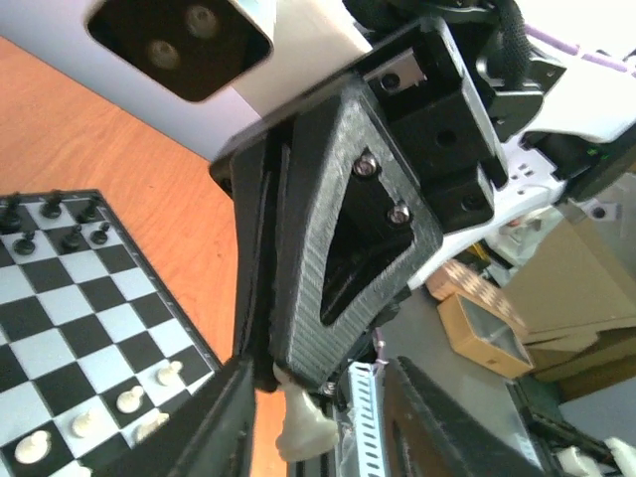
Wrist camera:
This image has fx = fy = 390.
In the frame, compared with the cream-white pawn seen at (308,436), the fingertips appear higher.
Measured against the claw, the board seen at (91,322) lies left.
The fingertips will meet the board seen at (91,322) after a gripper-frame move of 19 cm to the left, 12 cm down and 19 cm forward.
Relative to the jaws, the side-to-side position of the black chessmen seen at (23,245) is 25 cm to the left.
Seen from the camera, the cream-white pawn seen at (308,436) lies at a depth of 9 cm.
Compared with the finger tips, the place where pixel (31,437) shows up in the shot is lower.
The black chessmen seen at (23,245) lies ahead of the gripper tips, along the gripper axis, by 21 cm.
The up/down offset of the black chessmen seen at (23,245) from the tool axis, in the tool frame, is 7 cm down.
